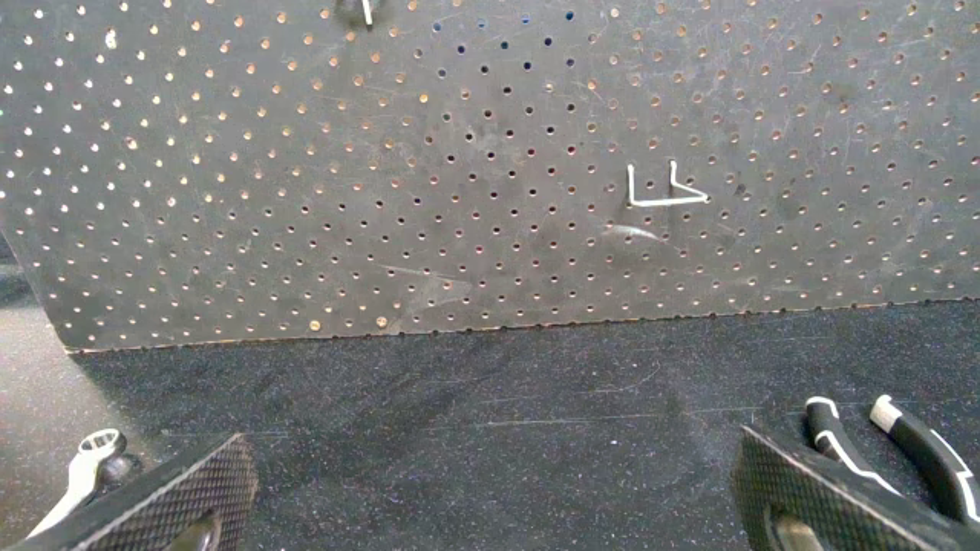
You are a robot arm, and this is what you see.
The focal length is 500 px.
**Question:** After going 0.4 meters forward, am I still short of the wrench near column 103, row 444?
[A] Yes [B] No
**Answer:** B

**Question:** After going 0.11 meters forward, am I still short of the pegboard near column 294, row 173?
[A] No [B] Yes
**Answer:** B

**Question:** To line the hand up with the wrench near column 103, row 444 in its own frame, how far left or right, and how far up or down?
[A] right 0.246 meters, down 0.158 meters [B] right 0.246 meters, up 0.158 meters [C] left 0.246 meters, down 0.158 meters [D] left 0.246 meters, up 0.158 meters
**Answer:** C

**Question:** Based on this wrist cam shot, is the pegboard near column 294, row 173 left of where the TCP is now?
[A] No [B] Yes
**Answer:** B

